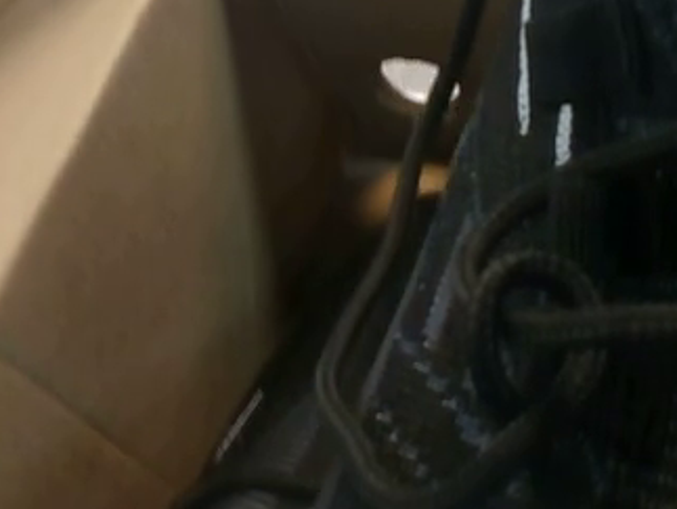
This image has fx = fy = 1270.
<question>What distance separates the spot at pixel (198, 82) from the camera in centimeters?</question>
<answer>30.2</answer>
<question>I want to know how far the spot at pixel (634, 162) is from the spot at pixel (328, 241). (Unit: centimeters)</question>
<answer>24.9</answer>
<question>Ranking the spot at pixel (328, 241) and the spot at pixel (554, 365) by distance from the camera, which comes out farther?</question>
<answer>spot at pixel (328, 241)</answer>
<question>What's the camera depth reading for the spot at pixel (225, 235) in centimeters?</question>
<answer>32.1</answer>
<question>Does the spot at pixel (634, 162) or the spot at pixel (290, 237) sit farther from the camera?</question>
<answer>spot at pixel (290, 237)</answer>
